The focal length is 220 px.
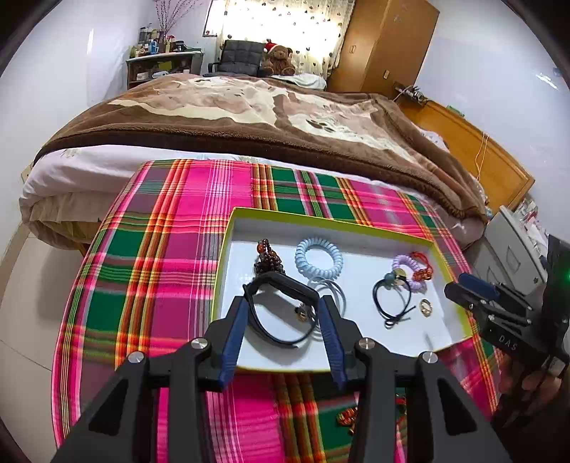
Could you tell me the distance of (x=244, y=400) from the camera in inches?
5.12

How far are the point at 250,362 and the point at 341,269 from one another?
136 mm

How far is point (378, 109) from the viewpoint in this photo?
4.140 feet

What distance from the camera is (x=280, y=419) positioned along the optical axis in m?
0.126

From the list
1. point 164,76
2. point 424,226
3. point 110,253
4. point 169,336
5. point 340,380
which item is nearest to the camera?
point 340,380

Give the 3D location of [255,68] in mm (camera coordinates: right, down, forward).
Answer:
(-256, -1768, 1655)

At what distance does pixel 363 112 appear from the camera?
4.101 feet

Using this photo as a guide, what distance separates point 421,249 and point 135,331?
0.349 m

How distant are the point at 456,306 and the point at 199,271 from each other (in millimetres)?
302

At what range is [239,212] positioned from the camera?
0.216 m

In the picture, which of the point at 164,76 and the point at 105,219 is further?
the point at 164,76

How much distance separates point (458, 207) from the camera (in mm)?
603

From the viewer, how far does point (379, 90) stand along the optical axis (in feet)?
4.742

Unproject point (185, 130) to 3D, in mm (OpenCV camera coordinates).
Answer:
(-208, -249, 396)

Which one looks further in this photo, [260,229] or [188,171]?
[188,171]

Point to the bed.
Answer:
[249, 118]

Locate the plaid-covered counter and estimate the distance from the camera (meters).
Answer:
(150, 249), 0.193 meters

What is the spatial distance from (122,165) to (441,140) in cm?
170.0

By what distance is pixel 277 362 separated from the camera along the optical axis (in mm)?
155
